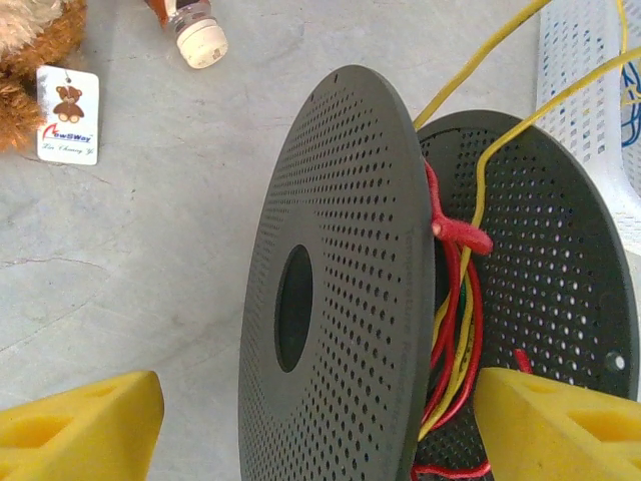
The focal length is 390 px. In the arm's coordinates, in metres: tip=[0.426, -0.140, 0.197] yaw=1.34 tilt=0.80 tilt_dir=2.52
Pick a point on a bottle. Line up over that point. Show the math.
Bottle: pixel (195, 35)
Spot straight below the gripper: (217, 367)
Gap right in the image ≈ -0.032 m
Gap up in the image ≈ 0.211 m
Image right, in the arm's axes = (cos(yaw), sin(yaw)) = (cos(1.34), sin(1.34)) = (0.229, 0.973)
Image up, in the arm's axes = (-sin(yaw), cos(yaw)) = (-0.973, 0.229)
Move = gap right · image right + gap up · image up = -0.032 · (0.229, 0.973) + 0.211 · (-0.973, 0.229) = (-0.213, 0.017) m
Target = tip + move = (0.426, -0.140) + (-0.213, 0.017) = (0.213, -0.123) m
Length of the move = √((-0.213)² + 0.017²) = 0.214 m
Already lined up (within 0.02 m)? 0.214 ≥ 0.02, so no
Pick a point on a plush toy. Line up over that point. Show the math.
Plush toy: pixel (30, 40)
Spot straight below the gripper: (217, 367)
Gap right in the image ≈ -0.113 m
Gap up in the image ≈ 0.166 m
Image right, in the arm's axes = (cos(yaw), sin(yaw)) = (cos(1.34), sin(1.34)) = (0.229, 0.973)
Image up, in the arm's axes = (-sin(yaw), cos(yaw)) = (-0.973, 0.229)
Move = gap right · image right + gap up · image up = -0.113 · (0.229, 0.973) + 0.166 · (-0.973, 0.229) = (-0.187, -0.072) m
Target = tip + move = (0.426, -0.140) + (-0.187, -0.072) = (0.239, -0.212) m
Length of the move = √((-0.187)² + (-0.072)²) = 0.200 m
Already lined up (within 0.02 m)? 0.200 ≥ 0.02, so no
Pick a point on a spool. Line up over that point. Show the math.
Spool: pixel (341, 301)
Spot straight below the gripper: (217, 367)
Gap right in the image ≈ 0.016 m
Gap up in the image ≈ 0.024 m
Image right, in the arm's axes = (cos(yaw), sin(yaw)) = (cos(1.34), sin(1.34)) = (0.229, 0.973)
Image up, in the arm's axes = (-sin(yaw), cos(yaw)) = (-0.973, 0.229)
Move = gap right · image right + gap up · image up = 0.016 · (0.229, 0.973) + 0.024 · (-0.973, 0.229) = (-0.020, 0.021) m
Target = tip + move = (0.426, -0.140) + (-0.020, 0.021) = (0.406, -0.119) m
Length of the move = √((-0.020)² + 0.021²) = 0.029 m
Already lined up (within 0.02 m)? 0.029 ≥ 0.02, so no
